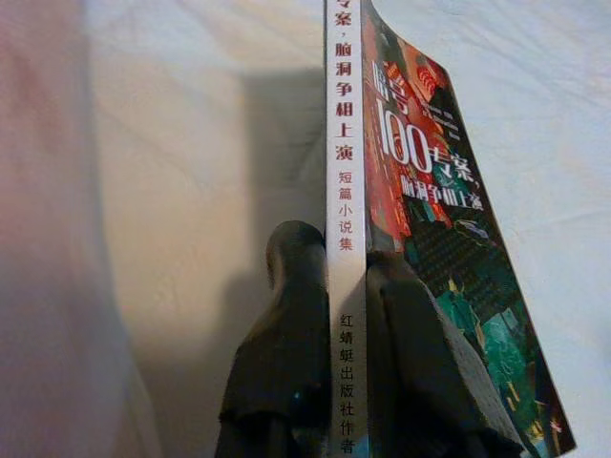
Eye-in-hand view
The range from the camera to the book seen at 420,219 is 15.8 centimetres.
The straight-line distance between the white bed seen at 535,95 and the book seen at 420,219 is 17.7 centimetres.
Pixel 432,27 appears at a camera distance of 26.0 centimetres.
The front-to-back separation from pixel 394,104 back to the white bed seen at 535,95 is 9.2 centimetres.
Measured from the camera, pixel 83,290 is 11.9 centimetres away.
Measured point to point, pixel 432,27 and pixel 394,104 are 12.6 centimetres apart.
